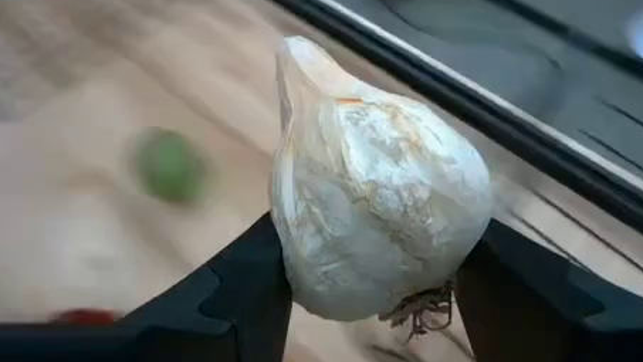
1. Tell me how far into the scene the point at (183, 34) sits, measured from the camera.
approx. 440 mm
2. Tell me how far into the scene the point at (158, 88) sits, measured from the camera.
approx. 412 mm
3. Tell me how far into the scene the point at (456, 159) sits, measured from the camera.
approx. 77 mm
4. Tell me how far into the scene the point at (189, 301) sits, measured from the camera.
approx. 65 mm
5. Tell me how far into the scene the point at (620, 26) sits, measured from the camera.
approx. 1509 mm
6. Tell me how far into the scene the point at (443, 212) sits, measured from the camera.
approx. 77 mm
